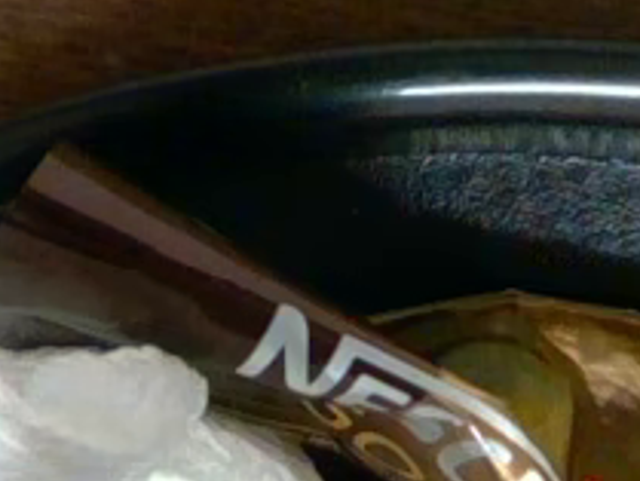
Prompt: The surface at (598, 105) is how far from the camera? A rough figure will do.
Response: 11 cm

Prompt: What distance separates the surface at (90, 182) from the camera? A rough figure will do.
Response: 9 cm

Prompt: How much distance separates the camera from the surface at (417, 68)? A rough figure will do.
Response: 11 cm

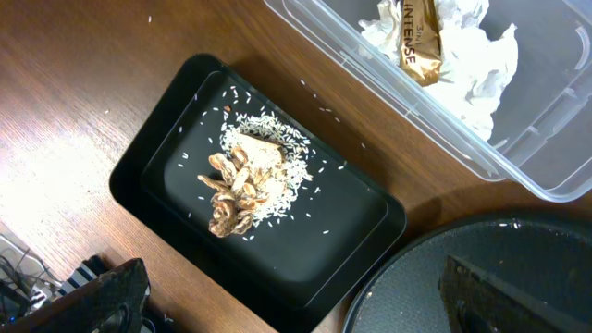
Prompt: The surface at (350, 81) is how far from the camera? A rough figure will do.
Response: 32 cm

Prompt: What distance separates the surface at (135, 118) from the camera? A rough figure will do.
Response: 35 cm

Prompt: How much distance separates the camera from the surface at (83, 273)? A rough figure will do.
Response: 36 cm

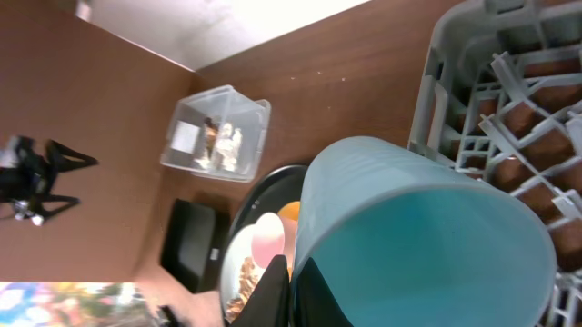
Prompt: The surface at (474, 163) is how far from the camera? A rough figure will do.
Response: 31 cm

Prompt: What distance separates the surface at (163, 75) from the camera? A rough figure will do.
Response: 105 cm

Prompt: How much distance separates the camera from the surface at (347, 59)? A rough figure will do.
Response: 51 cm

